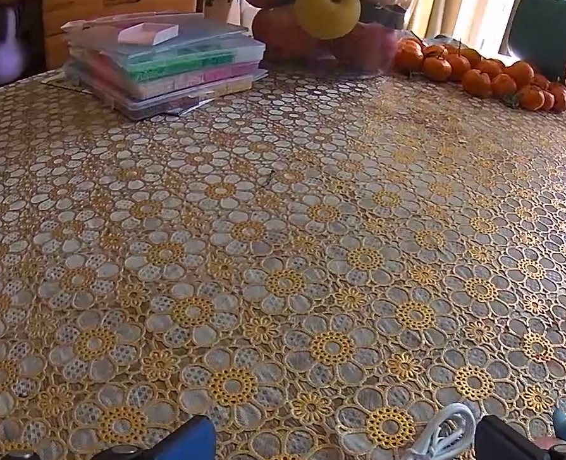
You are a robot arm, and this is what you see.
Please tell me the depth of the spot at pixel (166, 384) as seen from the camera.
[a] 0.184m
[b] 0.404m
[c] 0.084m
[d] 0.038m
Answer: a
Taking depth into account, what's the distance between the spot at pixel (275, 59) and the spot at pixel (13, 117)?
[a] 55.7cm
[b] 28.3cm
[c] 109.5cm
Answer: b
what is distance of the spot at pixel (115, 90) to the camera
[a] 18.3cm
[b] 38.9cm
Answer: b
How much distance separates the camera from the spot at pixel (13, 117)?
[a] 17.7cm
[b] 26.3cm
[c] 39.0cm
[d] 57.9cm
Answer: c
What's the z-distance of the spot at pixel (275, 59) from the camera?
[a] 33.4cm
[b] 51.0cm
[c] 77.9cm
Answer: b
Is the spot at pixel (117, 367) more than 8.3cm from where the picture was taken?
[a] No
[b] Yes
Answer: b
